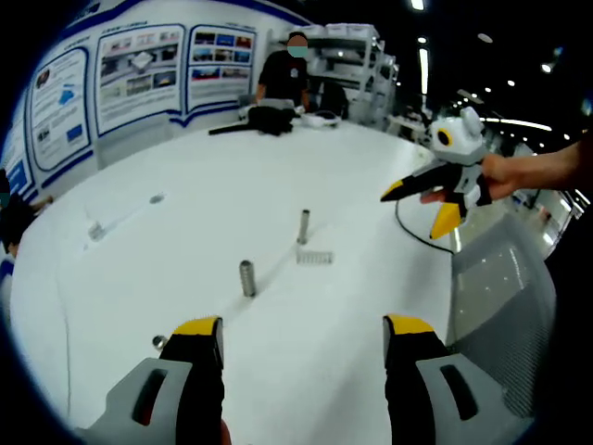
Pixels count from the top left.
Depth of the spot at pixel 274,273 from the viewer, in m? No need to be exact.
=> 0.26 metres
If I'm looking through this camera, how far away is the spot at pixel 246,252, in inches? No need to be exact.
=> 11 inches
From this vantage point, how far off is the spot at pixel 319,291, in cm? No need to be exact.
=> 24 centimetres
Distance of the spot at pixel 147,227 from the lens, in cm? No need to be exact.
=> 29 centimetres
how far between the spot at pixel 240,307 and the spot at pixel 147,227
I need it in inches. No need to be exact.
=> 10 inches
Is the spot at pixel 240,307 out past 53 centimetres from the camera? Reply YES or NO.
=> NO
